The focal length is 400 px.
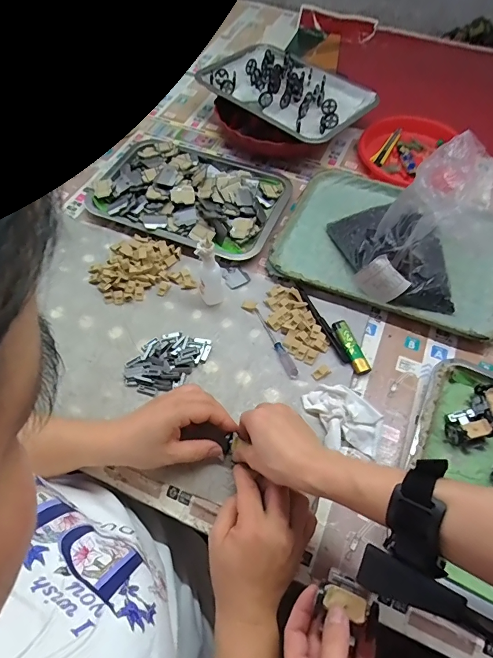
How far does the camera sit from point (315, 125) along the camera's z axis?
0.729 metres

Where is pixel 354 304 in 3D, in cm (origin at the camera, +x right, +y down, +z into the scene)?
(15.5, -3.5, 57.7)

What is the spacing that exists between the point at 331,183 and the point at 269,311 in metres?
0.298

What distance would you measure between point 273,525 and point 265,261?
388 mm

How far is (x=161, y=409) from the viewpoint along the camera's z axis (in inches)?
16.49

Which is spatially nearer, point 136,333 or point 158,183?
point 136,333

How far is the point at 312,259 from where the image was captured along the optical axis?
2.088ft

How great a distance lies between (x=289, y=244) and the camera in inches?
25.47

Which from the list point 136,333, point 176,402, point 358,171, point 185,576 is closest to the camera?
point 176,402

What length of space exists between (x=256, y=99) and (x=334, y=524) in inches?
28.87

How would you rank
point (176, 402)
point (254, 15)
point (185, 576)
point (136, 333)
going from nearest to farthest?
point (176, 402) → point (185, 576) → point (136, 333) → point (254, 15)

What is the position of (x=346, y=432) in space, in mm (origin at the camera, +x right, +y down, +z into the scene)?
(114, 118, 459)

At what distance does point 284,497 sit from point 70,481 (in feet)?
0.785

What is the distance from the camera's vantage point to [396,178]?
2.401ft

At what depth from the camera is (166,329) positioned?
1.825ft

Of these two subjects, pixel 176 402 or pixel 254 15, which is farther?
pixel 254 15

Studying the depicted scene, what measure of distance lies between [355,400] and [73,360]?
365mm

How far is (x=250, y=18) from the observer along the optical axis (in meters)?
1.113

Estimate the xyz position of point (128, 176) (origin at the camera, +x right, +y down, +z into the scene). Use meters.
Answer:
(-0.203, -0.260, 0.688)

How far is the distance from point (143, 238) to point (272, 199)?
0.231m

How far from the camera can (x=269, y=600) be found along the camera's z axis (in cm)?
34.9

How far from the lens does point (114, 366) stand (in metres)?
0.523

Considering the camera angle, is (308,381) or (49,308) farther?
(49,308)
